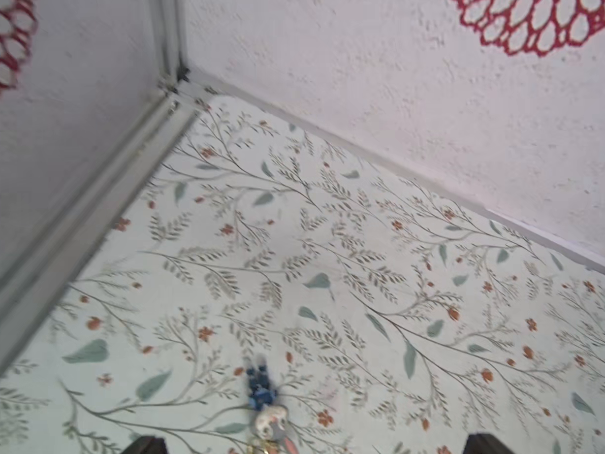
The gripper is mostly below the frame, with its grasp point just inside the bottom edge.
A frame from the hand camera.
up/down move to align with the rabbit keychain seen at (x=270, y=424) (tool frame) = Down by 15.1 cm
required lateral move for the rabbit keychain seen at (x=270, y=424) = Left
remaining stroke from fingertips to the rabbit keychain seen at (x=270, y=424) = 13.1 cm
